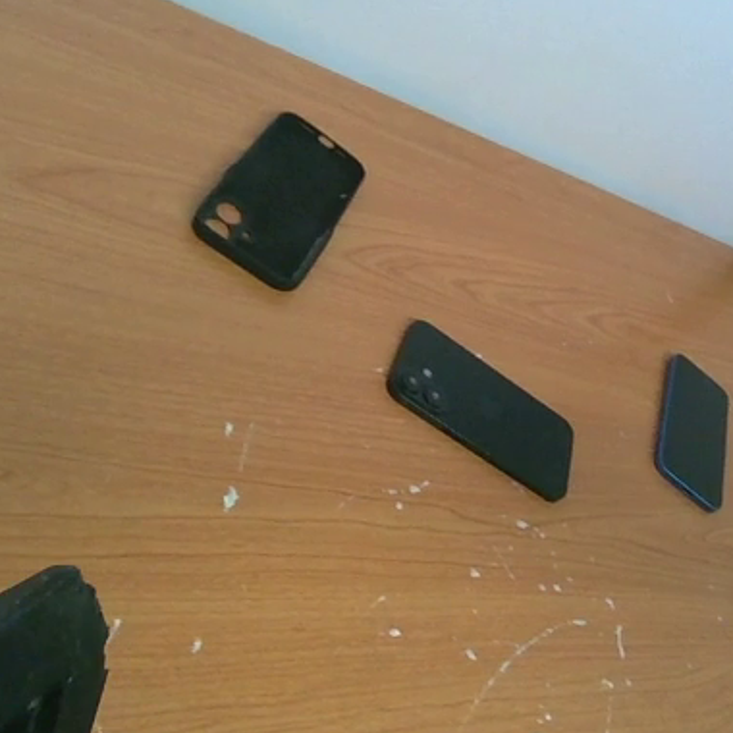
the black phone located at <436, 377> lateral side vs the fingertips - Left.
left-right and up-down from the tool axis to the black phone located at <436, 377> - Left: 11 mm / down: 159 mm.
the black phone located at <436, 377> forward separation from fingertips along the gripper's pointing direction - 366 mm.
